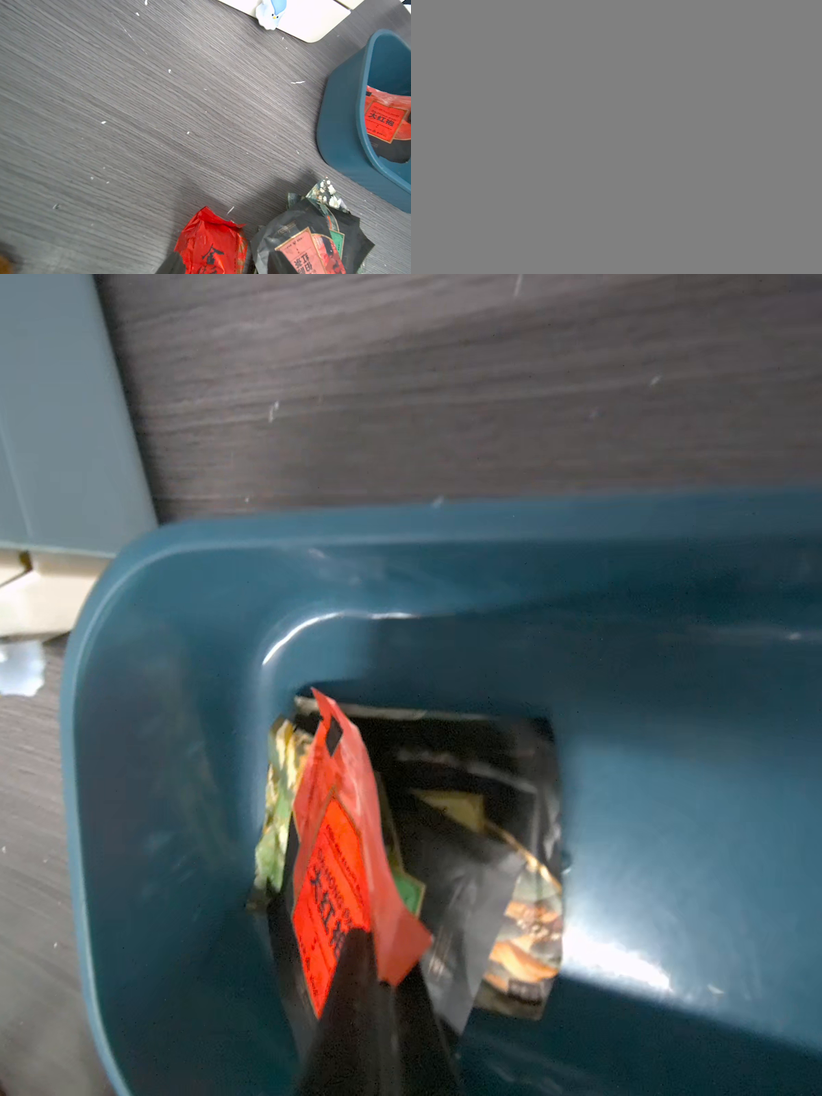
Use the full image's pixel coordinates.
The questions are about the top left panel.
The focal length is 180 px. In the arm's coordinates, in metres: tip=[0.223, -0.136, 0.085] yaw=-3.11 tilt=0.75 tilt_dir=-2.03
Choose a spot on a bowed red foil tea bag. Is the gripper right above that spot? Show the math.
Bowed red foil tea bag: at (211, 257)
Spot straight below the gripper: (198, 244)
Gap right in the picture: about 0.010 m
Gap up in the picture: about -0.008 m
Picture right, in the arm's axes = (cos(yaw), sin(yaw)) = (cos(-3.11), sin(-3.11)) = (-1.000, -0.032)
Picture up, in the arm's axes = (-sin(yaw), cos(yaw)) = (0.032, -1.000)
Move = gap right * picture right + gap up * picture up = 0.010 * (-1.000, -0.032) + (-0.008) * (0.032, -1.000) = (-0.010, 0.008) m
Target = tip + move = (0.223, -0.136) + (-0.010, 0.008) = (0.213, -0.128) m
Distance to move = sqrt((-0.010)^2 + 0.008^2) = 0.013 m
Lined up (within 0.02 m)? 0.013 < 0.02, so yes
